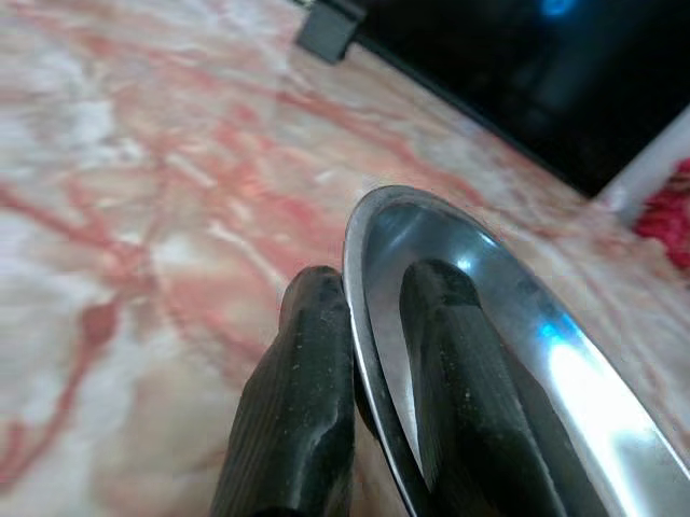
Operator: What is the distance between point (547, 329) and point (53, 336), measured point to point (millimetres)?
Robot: It's about 207 mm.
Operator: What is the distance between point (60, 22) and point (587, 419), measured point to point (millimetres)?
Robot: It's about 428 mm.
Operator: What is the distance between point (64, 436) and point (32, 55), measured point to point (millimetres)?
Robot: It's about 261 mm.
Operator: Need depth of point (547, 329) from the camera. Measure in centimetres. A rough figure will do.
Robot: Somewhere near 21 cm.
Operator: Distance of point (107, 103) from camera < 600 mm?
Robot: Yes
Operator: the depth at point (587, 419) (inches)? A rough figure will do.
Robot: Looks like 8 in.
